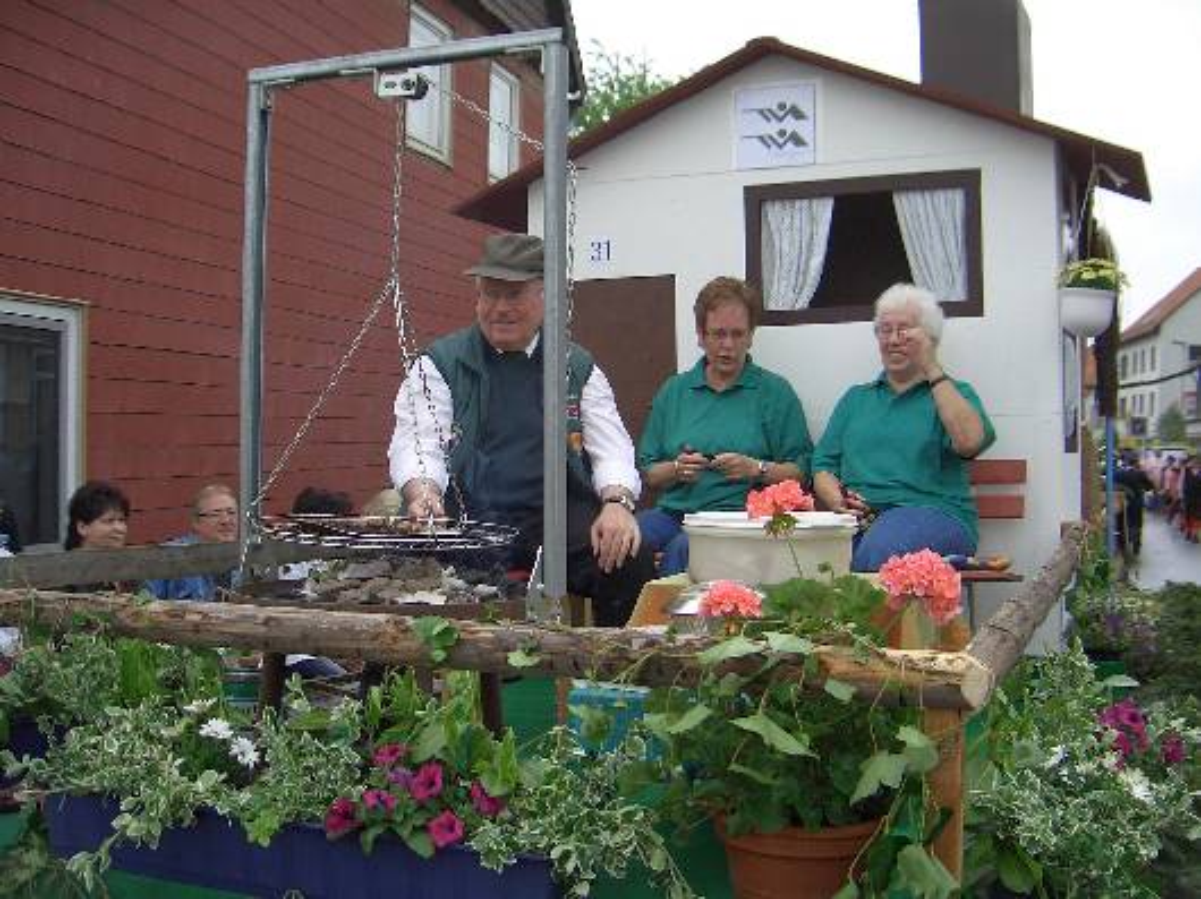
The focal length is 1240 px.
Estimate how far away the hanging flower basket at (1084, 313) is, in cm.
438.7
